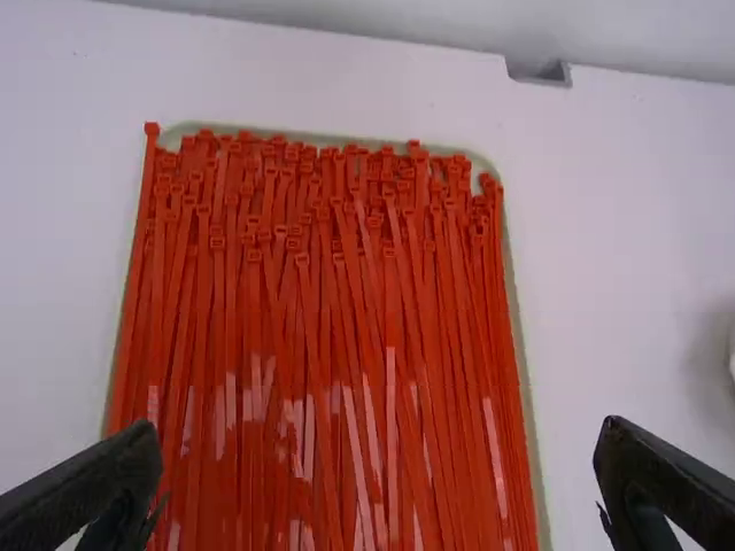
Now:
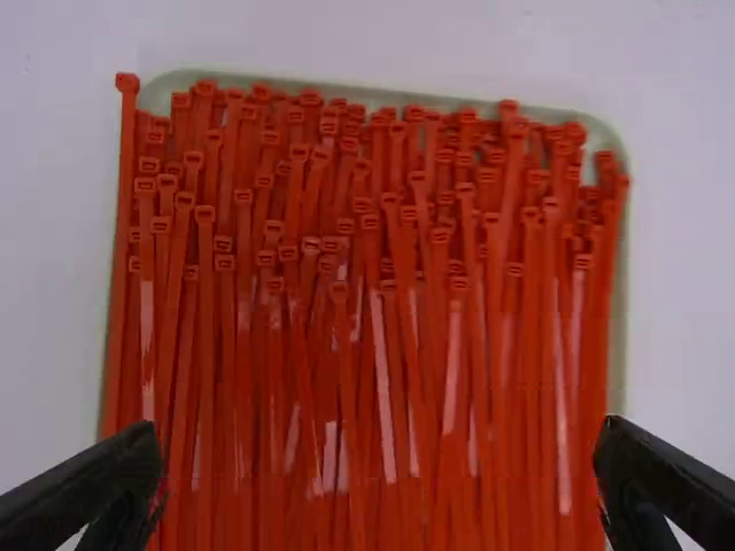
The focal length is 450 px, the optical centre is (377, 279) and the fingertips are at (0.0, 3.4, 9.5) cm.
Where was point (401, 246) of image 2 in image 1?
[346, 230]
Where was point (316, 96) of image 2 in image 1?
[282, 139]
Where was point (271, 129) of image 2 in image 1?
[251, 158]
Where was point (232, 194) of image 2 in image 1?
[223, 199]
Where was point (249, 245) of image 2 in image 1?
[235, 233]
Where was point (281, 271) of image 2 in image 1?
[259, 247]
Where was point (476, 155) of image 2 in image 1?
[394, 175]
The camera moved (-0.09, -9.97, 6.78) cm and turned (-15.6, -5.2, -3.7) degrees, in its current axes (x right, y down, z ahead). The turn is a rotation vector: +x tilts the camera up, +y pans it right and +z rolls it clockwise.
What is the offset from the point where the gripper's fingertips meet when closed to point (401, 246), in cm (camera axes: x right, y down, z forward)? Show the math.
In image 1: (346, 230)
Lens distortion: small
With the camera's turn undone = (346, 230) rotated by (15.6, 5.2, 3.7) degrees = (394, 98)
Shift in y = 98 − 246 = -148 px
Pixels from centre = 98 − 279 = -181 px
Depth = (focal length × move down − pixels from centre × move ahead) / shift = (450 × (-9.97) − (-181) × 6.78) / (-148) = (-4486.5 − (-1227.18)) / (-148) = -3259.32 / (-148) = 22.0 cm
Right of the camera = (x − centre x) × depth / focal length = (401 − 377) × 22.0 / 450 = 1.2 cm
Down from the camera = (y − centre y) × depth / focal length = (246 − 279) × 22.0 / 450 = -1.6 cm
From the fingertips = (right, down, depth) − fingertips = (1.2, -1.6, 22.0) − (0.0, 3.4, 9.5) = (1.2, -5.0, 12.5) cm
Between the fingers? no
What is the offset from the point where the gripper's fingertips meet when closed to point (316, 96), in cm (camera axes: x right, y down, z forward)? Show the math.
In image 1: (282, 139)
Lens distortion: small
With the camera's turn undone = (282, 139) rotated by (15.6, 5.2, 3.7) degrees = (329, -14)
Shift in y = -14 − 96 = -110 px
Pixels from centre = -14 − 279 = -293 px
Depth = (focal length × move down − pixels from centre × move ahead) / shift = (450 × (-9.97) − (-293) × 6.78) / (-110) = (-4486.5 − (-1986.54)) / (-110) = -2499.96 / (-110) = 22.7 cm
Right of the camera = (x − centre x) × depth / focal length = (316 − 377) × 22.7 / 450 = -3.1 cm
Down from the camera = (y − centre y) × depth / focal length = (96 − 279) × 22.7 / 450 = -9.2 cm
From the fingertips = (right, down, depth) − fingertips = (-3.1, -9.2, 22.7) − (0.0, 3.4, 9.5) = (-3.1, -12.6, 13.2) cm
Between the fingers? no
